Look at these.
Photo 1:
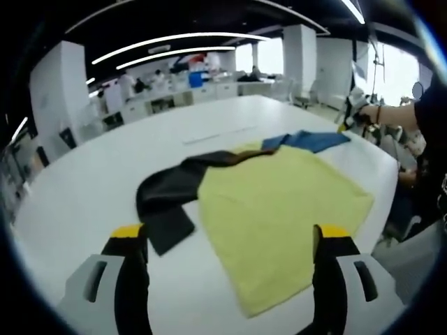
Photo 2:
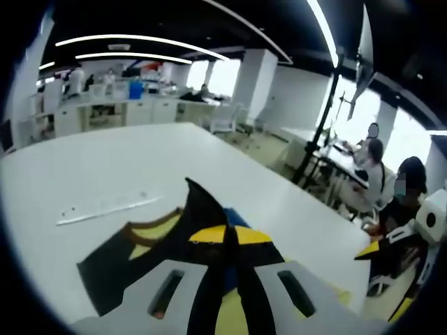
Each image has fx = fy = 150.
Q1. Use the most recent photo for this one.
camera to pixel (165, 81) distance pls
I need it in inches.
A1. 178.9 in.

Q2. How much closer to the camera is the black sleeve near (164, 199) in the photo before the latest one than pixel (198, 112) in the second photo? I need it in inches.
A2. 103.0 in.

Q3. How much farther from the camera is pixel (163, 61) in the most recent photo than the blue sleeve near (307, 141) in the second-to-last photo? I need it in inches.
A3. 174.7 in.

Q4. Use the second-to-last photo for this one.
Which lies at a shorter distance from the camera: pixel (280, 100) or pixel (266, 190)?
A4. Pixel (266, 190).

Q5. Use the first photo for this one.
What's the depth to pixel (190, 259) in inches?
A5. 7.5 in.

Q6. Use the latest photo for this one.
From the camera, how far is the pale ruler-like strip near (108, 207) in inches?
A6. 9.3 in.

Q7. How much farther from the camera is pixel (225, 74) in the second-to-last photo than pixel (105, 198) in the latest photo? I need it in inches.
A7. 187.1 in.

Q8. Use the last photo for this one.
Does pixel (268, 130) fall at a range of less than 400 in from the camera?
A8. Yes.

